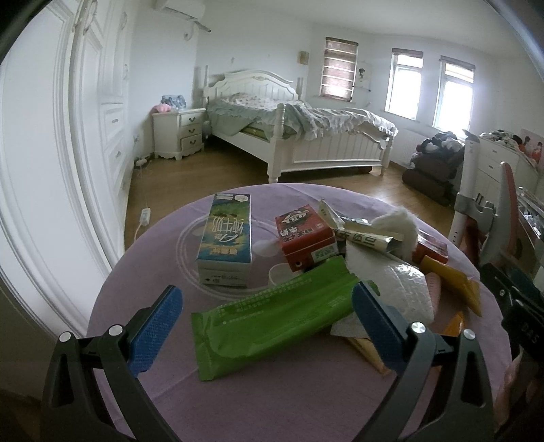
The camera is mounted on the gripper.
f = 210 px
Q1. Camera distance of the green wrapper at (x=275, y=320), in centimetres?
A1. 15.6 cm

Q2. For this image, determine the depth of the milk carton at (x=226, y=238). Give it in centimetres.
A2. 20.7 cm

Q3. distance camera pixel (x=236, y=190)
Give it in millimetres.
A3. 361 mm

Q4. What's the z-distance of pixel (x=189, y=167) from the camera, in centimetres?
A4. 204.1 cm

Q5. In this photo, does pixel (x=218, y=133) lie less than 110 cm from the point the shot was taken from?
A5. No

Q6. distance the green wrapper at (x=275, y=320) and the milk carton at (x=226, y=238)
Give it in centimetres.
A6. 9.4 cm

